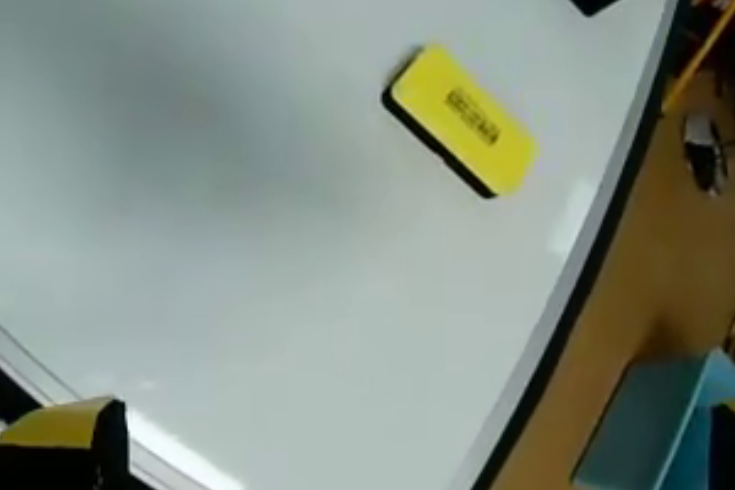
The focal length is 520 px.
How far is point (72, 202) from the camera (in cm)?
23.5
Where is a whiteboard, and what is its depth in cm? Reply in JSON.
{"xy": [189, 79], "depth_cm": 28.3}
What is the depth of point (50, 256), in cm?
22.3
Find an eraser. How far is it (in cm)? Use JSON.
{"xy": [461, 118], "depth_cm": 34.3}
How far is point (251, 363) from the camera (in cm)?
26.6
